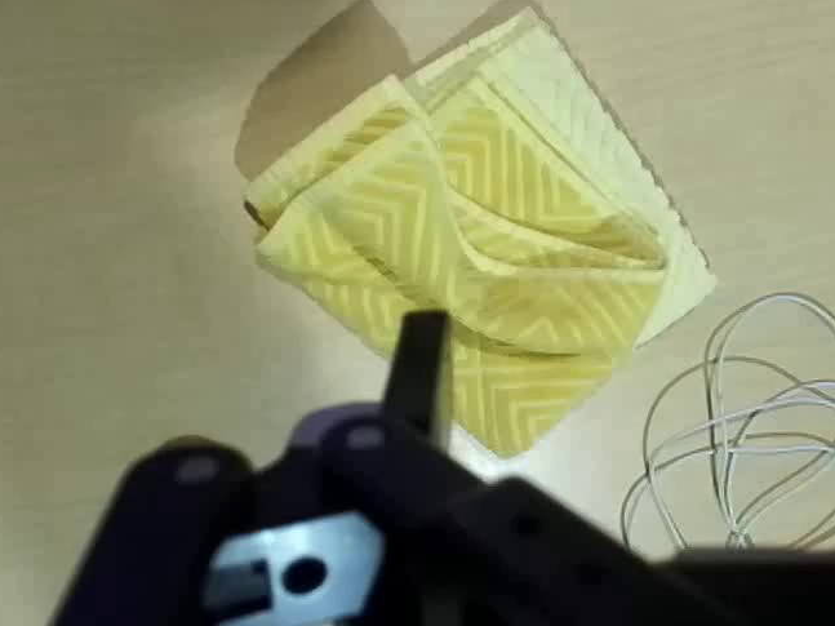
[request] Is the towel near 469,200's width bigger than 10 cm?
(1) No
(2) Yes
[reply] (2)
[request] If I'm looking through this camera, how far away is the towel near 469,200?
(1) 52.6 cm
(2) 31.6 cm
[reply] (1)
